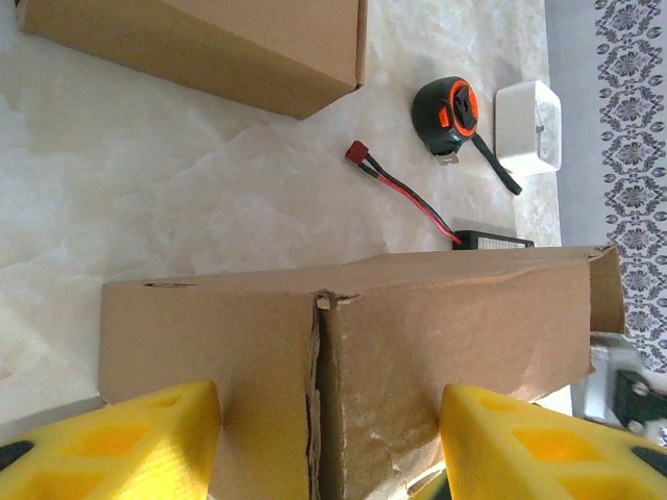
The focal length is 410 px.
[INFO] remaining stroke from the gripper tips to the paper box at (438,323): 1.0 cm
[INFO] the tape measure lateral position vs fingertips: right by 9.1 cm
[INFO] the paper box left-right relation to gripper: right
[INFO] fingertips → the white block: 41.2 cm
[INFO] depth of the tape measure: 31.8 cm
